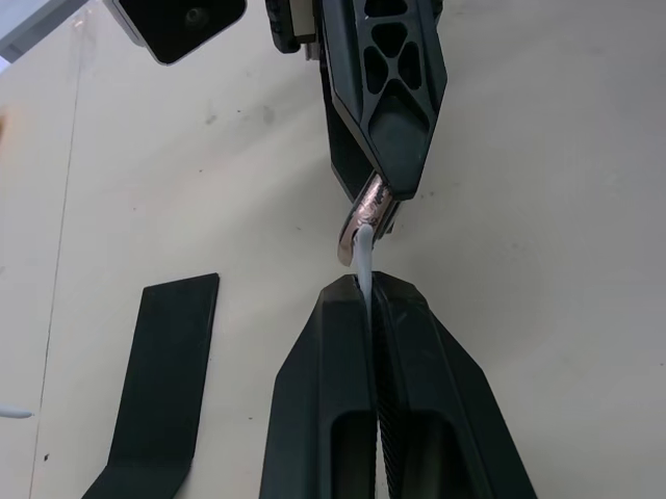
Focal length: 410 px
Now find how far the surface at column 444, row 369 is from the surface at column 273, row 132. Approximately 0.222 metres
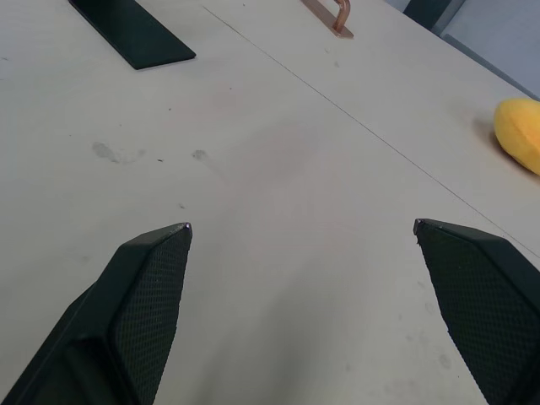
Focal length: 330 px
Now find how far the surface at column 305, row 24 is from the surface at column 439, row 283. Approximately 0.396 metres
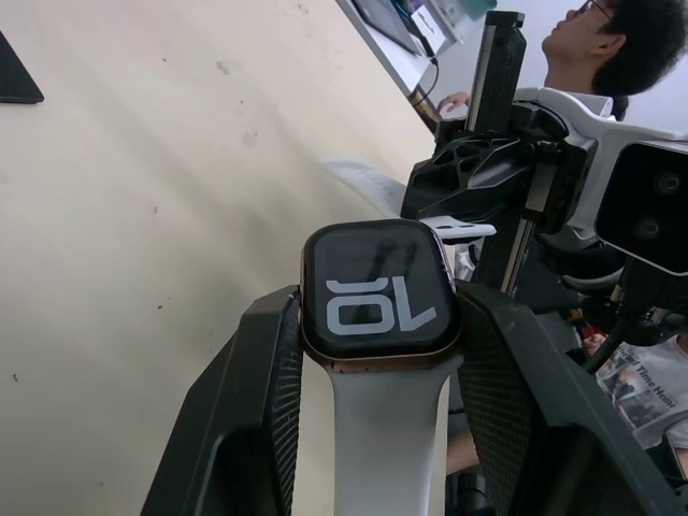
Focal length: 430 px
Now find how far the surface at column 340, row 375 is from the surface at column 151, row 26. Approximately 0.242 metres
